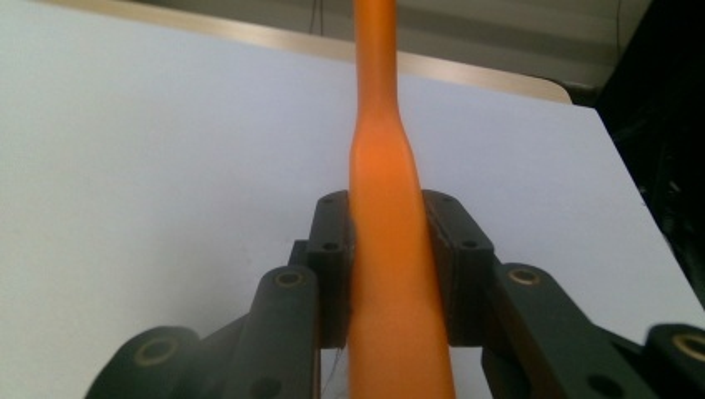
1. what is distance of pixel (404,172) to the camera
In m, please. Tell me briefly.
The camera is separated from pixel (404,172) by 0.116m.
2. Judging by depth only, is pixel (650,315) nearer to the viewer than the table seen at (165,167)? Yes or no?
Yes
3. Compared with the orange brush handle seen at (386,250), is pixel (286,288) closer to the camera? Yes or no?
Yes
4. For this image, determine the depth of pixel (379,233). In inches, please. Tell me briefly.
Pixel (379,233) sits 3.7in from the camera.
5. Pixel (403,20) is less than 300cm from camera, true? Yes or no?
Yes
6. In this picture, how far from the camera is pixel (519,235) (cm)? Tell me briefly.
The depth of pixel (519,235) is 20.5cm.
